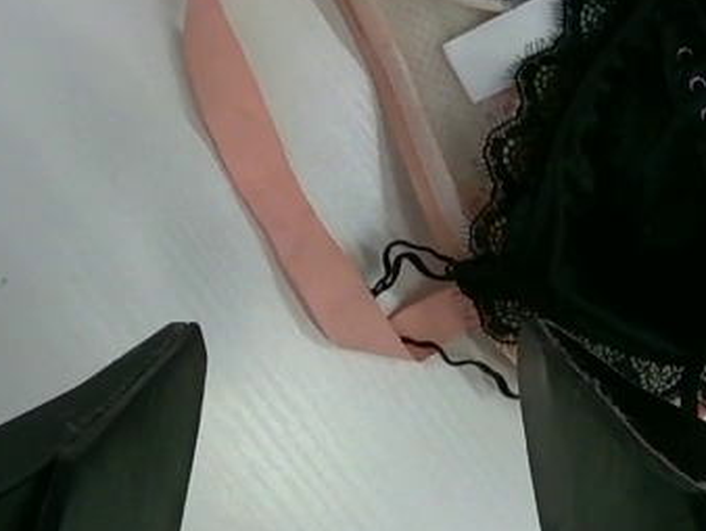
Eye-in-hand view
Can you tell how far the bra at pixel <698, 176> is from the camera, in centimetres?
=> The bra at pixel <698, 176> sits about 27.4 centimetres away.
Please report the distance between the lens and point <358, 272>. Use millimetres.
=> 292 millimetres, roughly.
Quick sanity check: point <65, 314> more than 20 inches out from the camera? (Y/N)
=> N
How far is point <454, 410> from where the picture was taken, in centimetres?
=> 30.5 centimetres.
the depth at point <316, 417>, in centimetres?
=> 28.9 centimetres.
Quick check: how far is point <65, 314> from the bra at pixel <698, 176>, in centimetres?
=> I get 21.4 centimetres.
